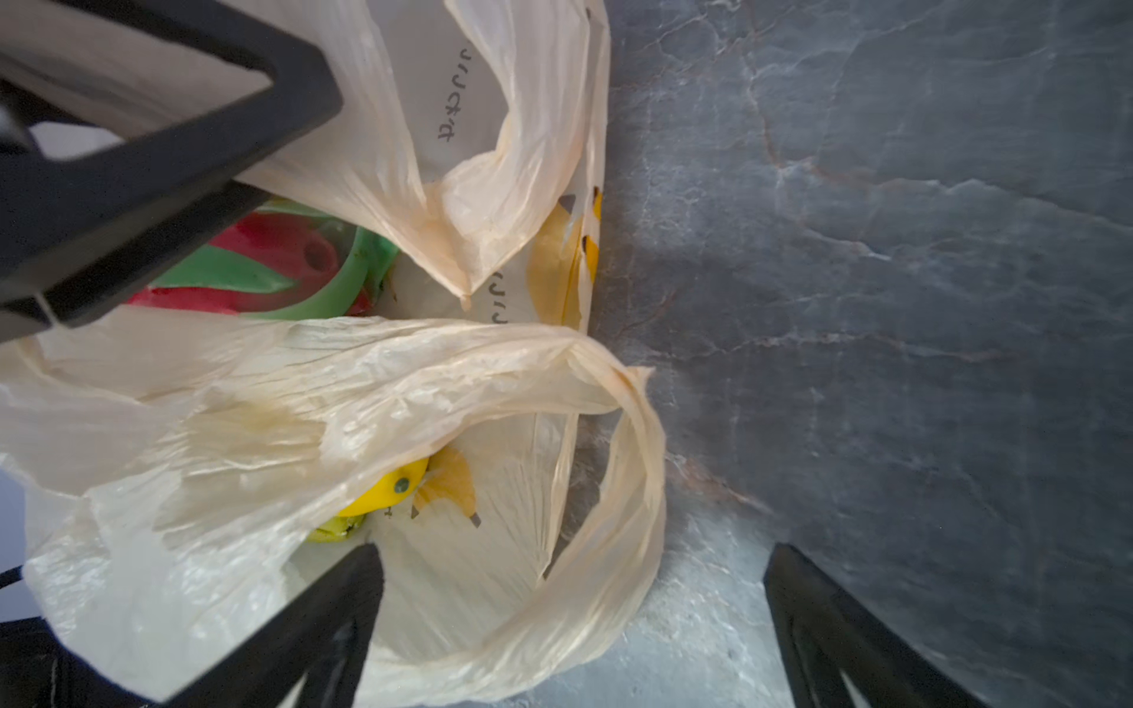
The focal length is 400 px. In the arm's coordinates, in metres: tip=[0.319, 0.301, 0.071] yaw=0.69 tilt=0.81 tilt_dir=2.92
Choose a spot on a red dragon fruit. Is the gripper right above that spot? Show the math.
Red dragon fruit: pixel (270, 270)
Spot straight below the gripper: (656, 512)
Offset right in the picture ≈ -0.148 m
Offset up in the picture ≈ 0.091 m
Picture right, in the arm's axes = (cos(yaw), sin(yaw)) = (cos(0.69), sin(0.69)) = (0.771, 0.637)
Picture up, in the arm's axes = (-sin(yaw), cos(yaw)) = (-0.637, 0.771)
Move = offset right * picture right + offset up * picture up = -0.148 * (0.771, 0.637) + 0.091 * (-0.637, 0.771) = (-0.172, -0.024) m
Goal = tip + move = (0.319, 0.301) + (-0.172, -0.024) = (0.147, 0.277) m
Length of the move = sqrt((-0.172)^2 + (-0.024)^2) = 0.174 m
Lined up (within 0.02 m)? 0.174 >= 0.02, so no
